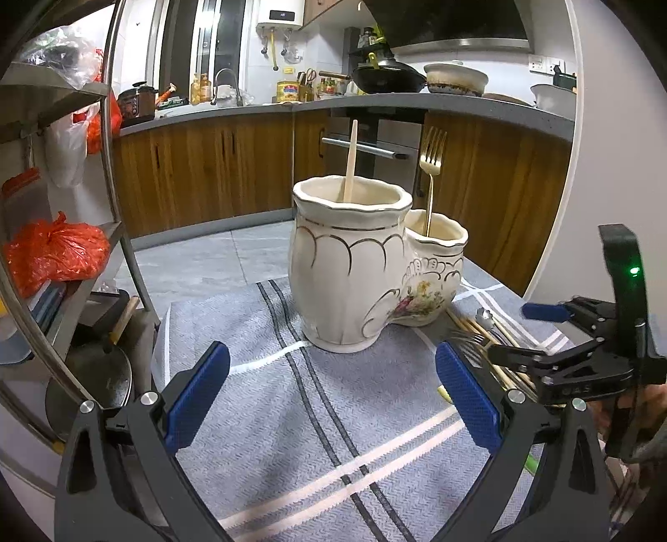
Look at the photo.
Query: Is the distance from the camera to pixel column 139, row 235 greater than the distance to the wooden chopstick @ column 350, row 163?
A) Yes
B) No
Result: A
Query: What's the depth of pixel column 425, row 313 in this frame?
A) 511 mm
B) 231 mm
C) 344 mm
Result: B
Query: Which is the far one, pixel column 404, row 464 or pixel column 505, row 184?
A) pixel column 505, row 184
B) pixel column 404, row 464
Result: A
Query: Looking at this photo, what's the depth of pixel column 190, row 149?
A) 1171 mm
B) 647 mm
Result: A
Query: How far do you reckon the wooden chopstick @ column 350, row 163 is from pixel column 139, row 235?
A) 1613 mm
B) 1000 mm
C) 2600 mm
Result: A
